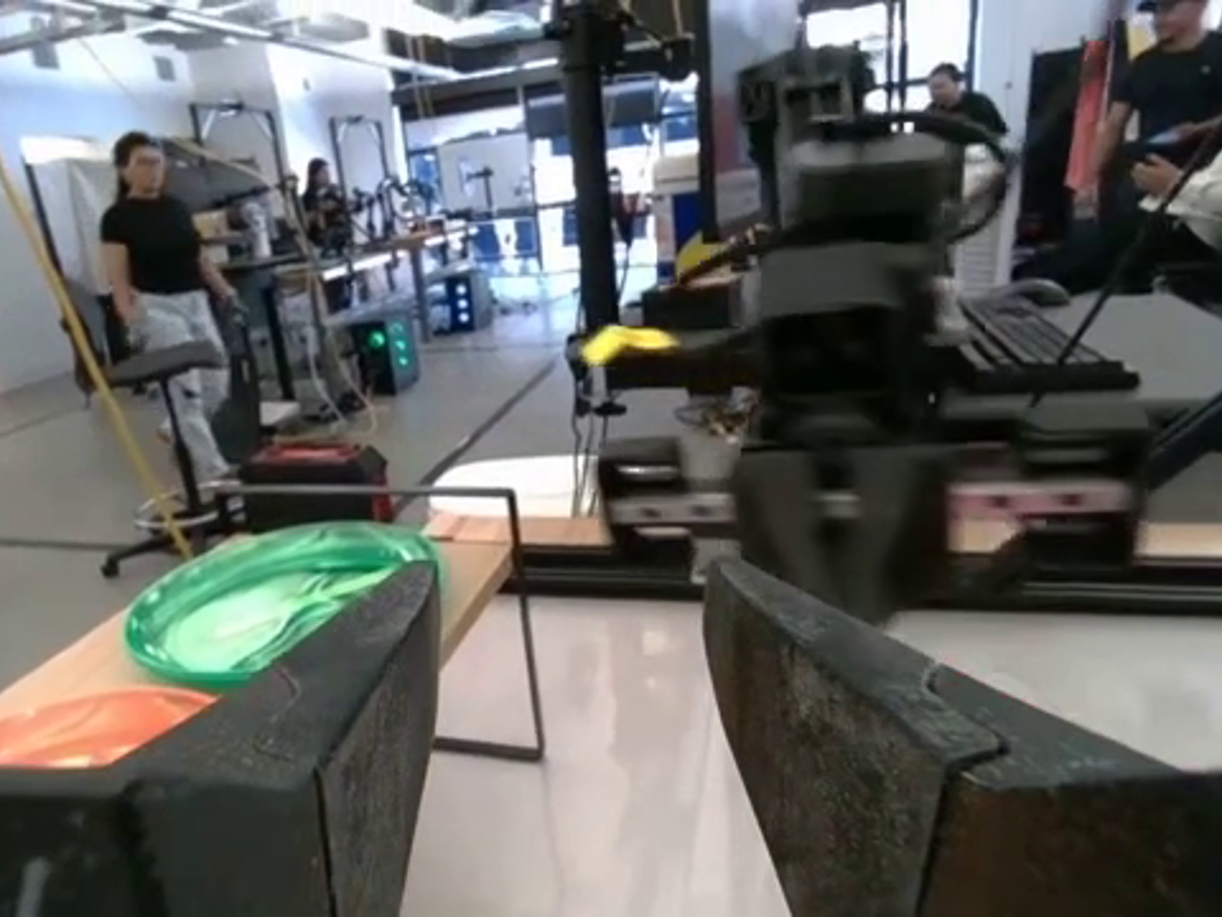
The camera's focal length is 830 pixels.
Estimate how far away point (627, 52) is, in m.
1.044
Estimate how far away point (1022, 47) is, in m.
4.157
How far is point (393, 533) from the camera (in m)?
0.459
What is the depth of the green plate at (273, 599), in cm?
43.3
